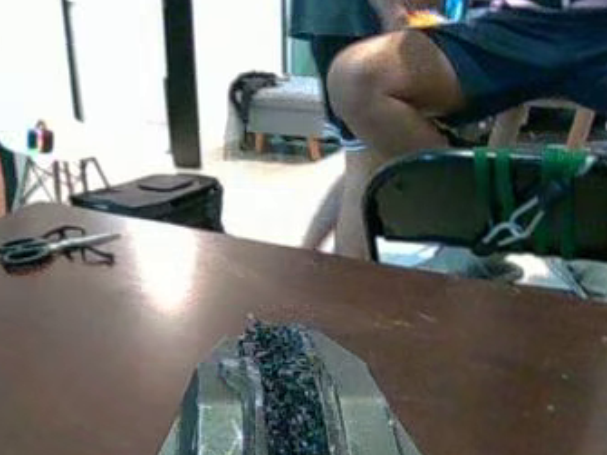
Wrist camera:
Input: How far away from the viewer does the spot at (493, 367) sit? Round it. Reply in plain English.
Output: Somewhere near 20 in.
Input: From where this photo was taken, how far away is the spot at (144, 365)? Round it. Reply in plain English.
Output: Estimated at 20 in.
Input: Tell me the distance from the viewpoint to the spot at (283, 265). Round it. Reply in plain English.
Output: It's roughly 28 in from the lens.
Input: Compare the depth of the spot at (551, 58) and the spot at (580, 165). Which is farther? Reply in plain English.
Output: That's the spot at (551, 58).
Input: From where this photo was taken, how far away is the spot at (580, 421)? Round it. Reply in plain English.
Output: Depth: 18 in.
